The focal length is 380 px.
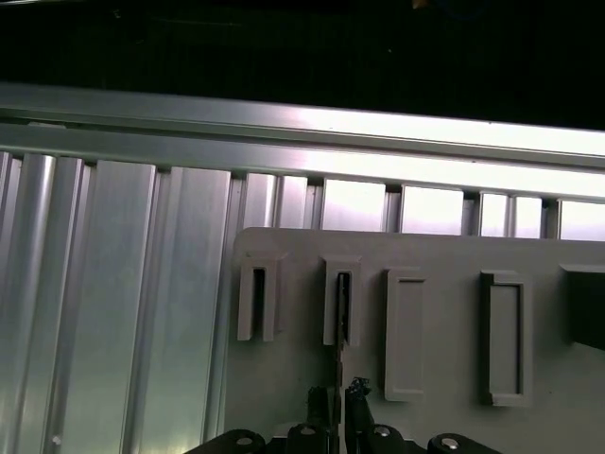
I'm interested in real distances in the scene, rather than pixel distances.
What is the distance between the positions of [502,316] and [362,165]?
0.315ft

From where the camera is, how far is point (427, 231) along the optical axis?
0.610ft

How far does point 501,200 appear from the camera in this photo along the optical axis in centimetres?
18.8

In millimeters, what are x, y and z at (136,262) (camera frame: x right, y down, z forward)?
(-82, 15, 186)

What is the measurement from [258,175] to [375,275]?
0.249 ft

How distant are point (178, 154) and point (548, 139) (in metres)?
0.187

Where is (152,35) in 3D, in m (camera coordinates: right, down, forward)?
(-0.359, -0.475, 0.896)

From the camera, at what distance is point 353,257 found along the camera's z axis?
0.590 ft

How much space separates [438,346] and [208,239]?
0.403 feet

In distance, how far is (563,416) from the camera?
6.94 inches

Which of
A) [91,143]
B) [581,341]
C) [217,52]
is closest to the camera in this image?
[581,341]

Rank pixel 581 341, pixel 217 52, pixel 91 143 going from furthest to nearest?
pixel 217 52 > pixel 91 143 > pixel 581 341

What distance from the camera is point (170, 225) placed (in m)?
0.187

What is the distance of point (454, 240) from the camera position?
18.1 centimetres

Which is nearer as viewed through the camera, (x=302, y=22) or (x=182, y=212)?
(x=182, y=212)

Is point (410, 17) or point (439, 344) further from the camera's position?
point (410, 17)

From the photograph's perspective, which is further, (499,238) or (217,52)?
(217,52)

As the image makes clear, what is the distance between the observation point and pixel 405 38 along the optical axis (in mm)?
874

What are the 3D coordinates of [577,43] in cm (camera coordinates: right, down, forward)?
(64.3, -44.1, 86.5)

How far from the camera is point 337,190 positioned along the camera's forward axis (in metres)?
0.187

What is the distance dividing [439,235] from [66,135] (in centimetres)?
19.4

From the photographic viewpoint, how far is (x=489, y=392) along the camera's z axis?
167 mm

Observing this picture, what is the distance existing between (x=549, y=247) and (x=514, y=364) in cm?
5.9
